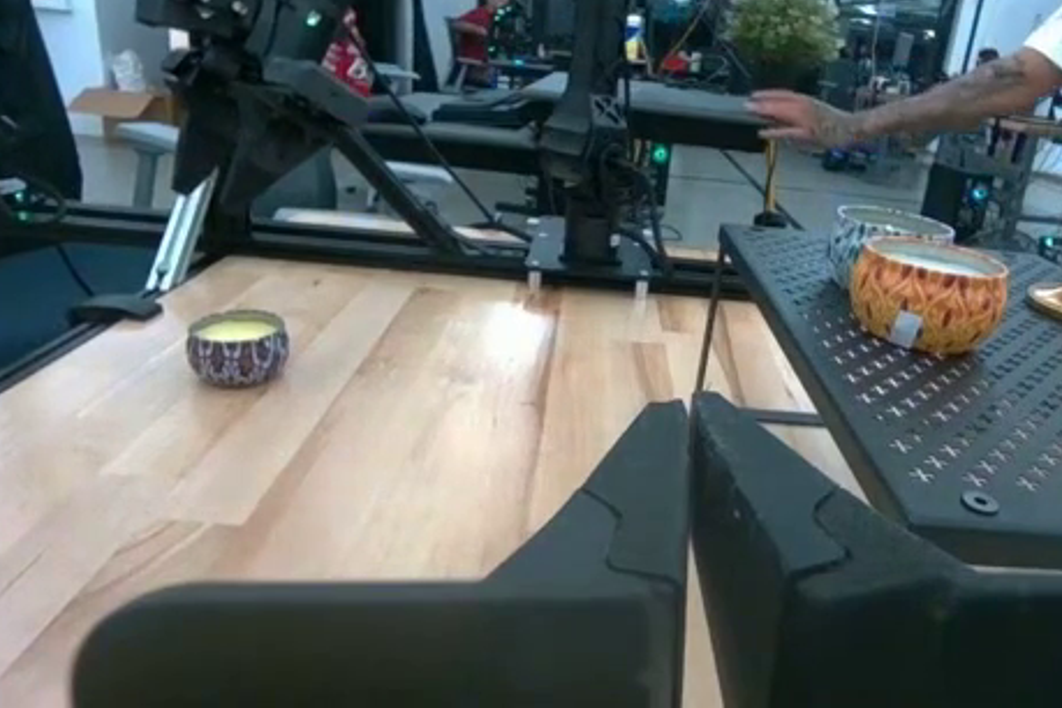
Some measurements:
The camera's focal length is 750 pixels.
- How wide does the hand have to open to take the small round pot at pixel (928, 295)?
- The width of the small round pot at pixel (928, 295) is 2.3 inches.
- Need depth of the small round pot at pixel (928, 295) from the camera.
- The small round pot at pixel (928, 295) lies at roughly 11.5 inches from the camera.
